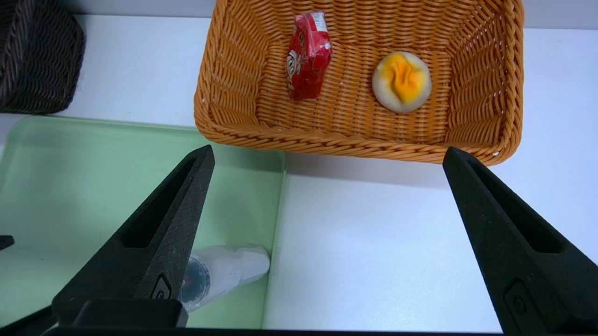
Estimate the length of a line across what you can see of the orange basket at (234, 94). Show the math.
True size ~ 29.6 cm
Edge pixels: (198, 80), (523, 83)
Size in the image = sqrt((523 - 198)**2 + (83 - 80)**2) = 325 px
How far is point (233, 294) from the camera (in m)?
0.34
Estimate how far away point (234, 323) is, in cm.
32.8
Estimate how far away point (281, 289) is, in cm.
33.1
